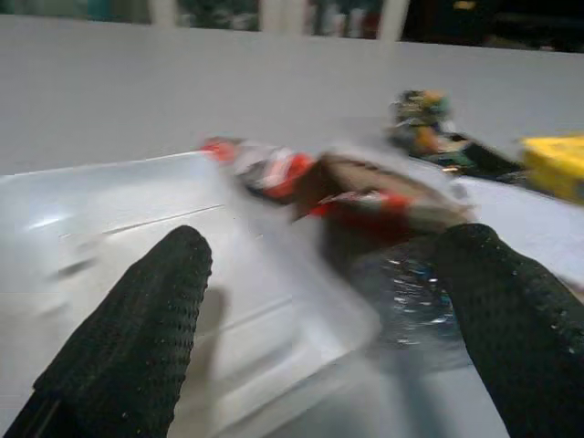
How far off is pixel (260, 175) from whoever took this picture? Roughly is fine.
23 cm
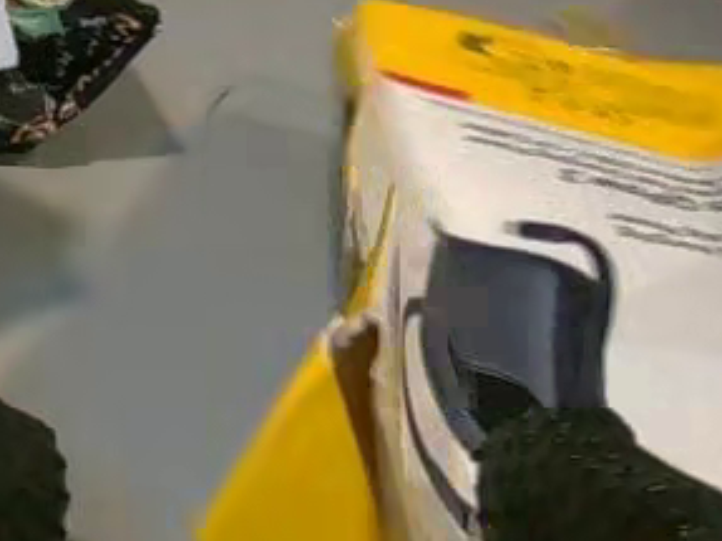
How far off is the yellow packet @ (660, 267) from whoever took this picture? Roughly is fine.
16 cm
